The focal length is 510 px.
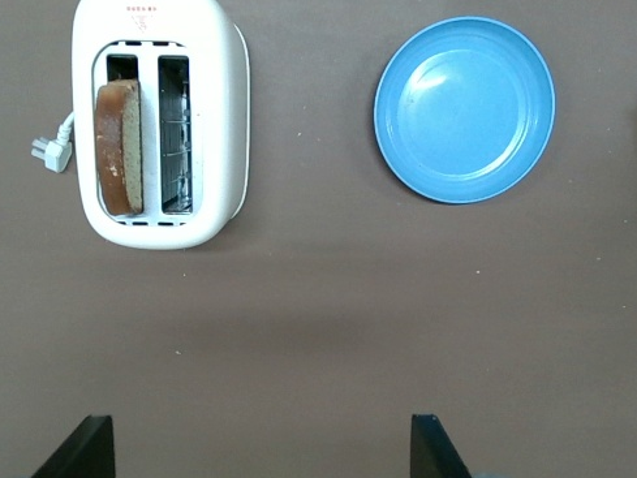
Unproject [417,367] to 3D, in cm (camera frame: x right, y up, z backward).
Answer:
(12.4, -16.2, -64.1)

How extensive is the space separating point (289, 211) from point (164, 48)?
0.806 feet

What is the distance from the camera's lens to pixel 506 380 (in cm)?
65.2

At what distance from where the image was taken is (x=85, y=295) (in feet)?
1.967

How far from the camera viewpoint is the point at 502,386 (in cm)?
65.3

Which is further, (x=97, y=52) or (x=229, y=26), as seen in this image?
(x=229, y=26)

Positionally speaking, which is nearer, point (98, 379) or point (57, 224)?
point (57, 224)

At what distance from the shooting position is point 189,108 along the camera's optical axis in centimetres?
42.3

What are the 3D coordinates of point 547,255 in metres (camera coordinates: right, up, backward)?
(0.276, -0.020, -0.620)

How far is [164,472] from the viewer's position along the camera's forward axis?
0.657 m

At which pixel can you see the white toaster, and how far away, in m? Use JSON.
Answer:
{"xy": [159, 112], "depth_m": 0.408}

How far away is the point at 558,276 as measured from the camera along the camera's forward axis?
626 millimetres

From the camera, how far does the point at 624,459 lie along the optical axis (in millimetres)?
685

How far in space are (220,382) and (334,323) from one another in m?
0.162

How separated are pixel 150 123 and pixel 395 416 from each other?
47.1 cm

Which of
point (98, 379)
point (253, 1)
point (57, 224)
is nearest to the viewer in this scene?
point (253, 1)

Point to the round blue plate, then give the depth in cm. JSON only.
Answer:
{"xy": [465, 111], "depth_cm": 57.0}

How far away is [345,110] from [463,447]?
459 mm

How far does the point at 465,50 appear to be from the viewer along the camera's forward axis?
1.817 ft
